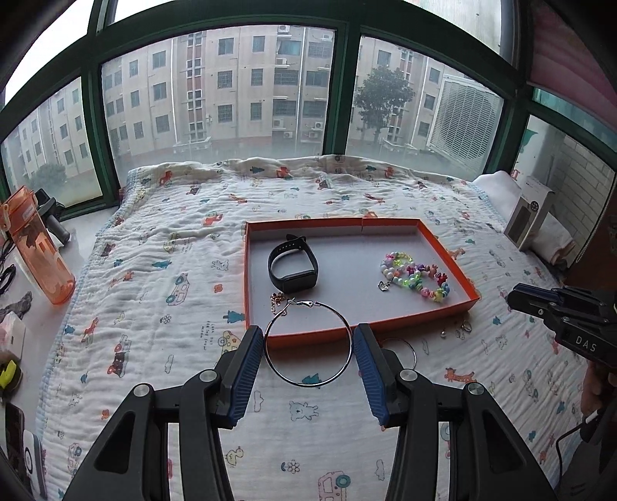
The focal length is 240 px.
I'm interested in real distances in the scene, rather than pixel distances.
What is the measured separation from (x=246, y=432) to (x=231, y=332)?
11.2 cm

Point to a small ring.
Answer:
(466, 327)

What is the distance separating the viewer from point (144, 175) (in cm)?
42.7

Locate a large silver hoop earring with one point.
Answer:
[308,379]

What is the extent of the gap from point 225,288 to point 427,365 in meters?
0.262

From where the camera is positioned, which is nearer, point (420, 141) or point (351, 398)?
point (351, 398)

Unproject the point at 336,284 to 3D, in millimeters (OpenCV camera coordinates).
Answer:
(36, 21, 306)

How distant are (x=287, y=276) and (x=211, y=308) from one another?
3.91 inches

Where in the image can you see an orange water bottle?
(39, 246)

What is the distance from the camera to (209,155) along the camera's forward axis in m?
0.496

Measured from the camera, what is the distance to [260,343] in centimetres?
11.7

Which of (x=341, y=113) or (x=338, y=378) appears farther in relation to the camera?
(x=341, y=113)

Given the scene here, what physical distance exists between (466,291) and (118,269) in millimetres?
529

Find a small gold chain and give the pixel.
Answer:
(277, 298)

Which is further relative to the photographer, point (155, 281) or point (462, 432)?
point (155, 281)

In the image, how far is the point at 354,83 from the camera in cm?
41.0

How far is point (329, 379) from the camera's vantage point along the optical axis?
0.215m

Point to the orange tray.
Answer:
(443,308)

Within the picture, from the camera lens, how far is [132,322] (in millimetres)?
232

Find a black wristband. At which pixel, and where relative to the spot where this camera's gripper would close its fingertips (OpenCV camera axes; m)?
(292,265), offset (-0.022, -0.038, 0.194)

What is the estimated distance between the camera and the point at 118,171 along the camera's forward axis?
44.0 cm

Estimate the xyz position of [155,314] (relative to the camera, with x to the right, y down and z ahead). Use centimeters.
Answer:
(-19.0, 5.8, 24.6)

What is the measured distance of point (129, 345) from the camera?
0.690 feet
